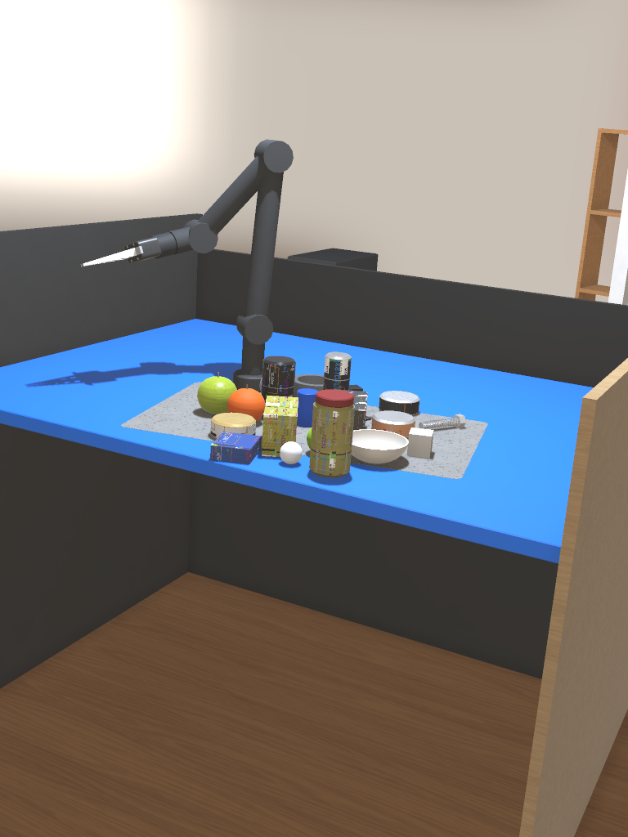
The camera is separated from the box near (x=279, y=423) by 180 centimeters.
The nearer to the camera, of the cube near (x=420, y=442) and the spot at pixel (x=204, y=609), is the cube near (x=420, y=442).
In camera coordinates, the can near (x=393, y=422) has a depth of 195 centimeters.
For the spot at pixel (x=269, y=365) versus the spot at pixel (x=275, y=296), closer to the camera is the spot at pixel (x=269, y=365).
